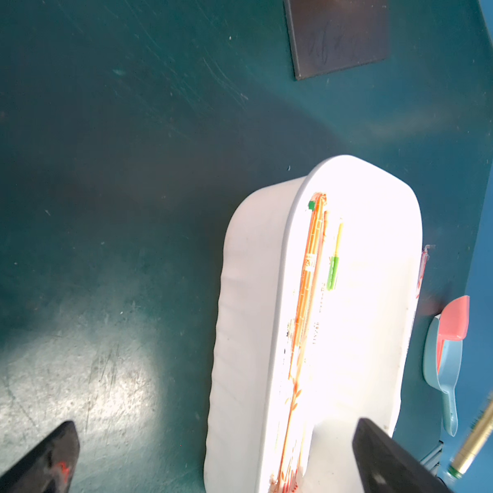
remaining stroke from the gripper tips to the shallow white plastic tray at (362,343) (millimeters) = 120
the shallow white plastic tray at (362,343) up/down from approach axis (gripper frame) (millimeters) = down 82
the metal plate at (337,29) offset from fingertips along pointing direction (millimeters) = 200
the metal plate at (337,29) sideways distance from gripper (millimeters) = right 92
